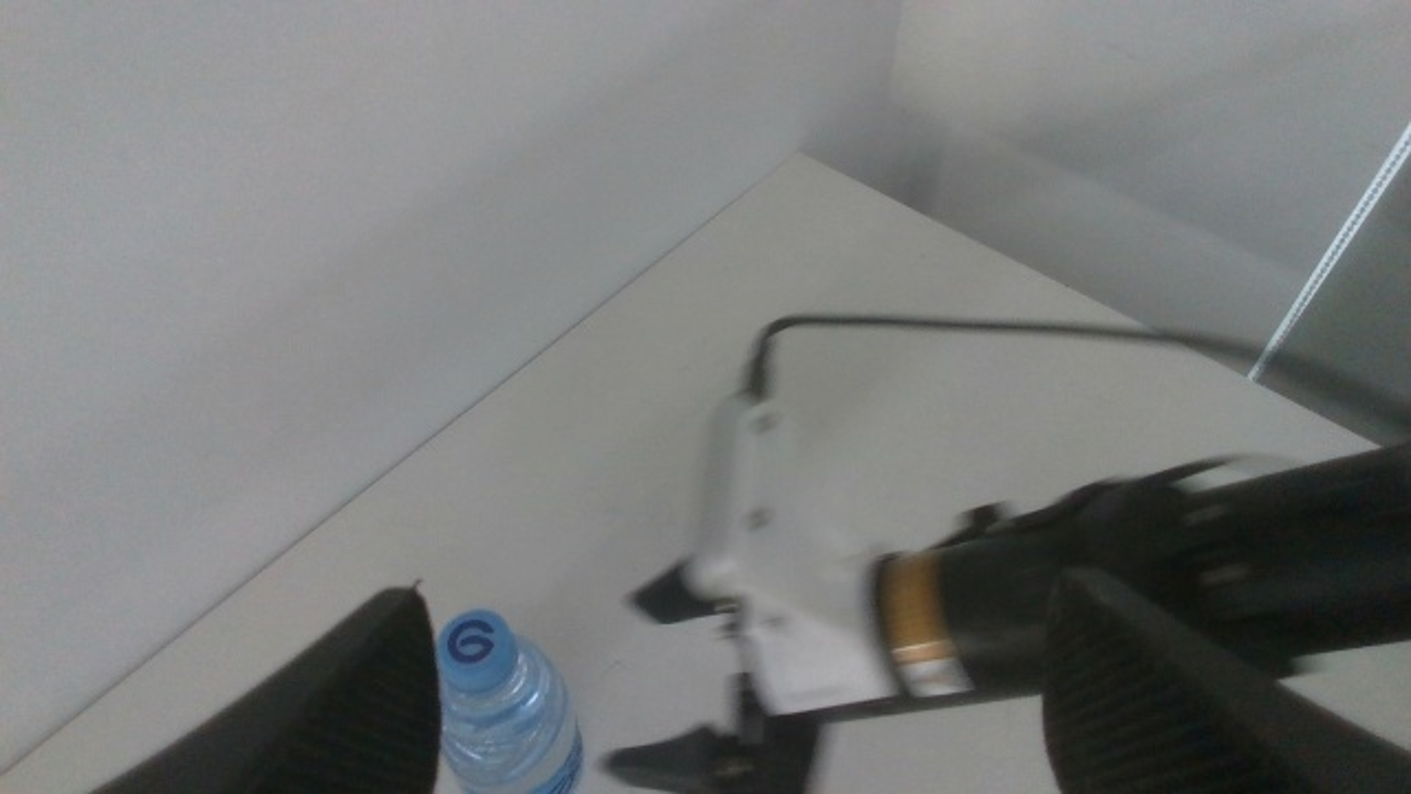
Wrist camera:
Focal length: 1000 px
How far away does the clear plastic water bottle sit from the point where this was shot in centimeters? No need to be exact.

44

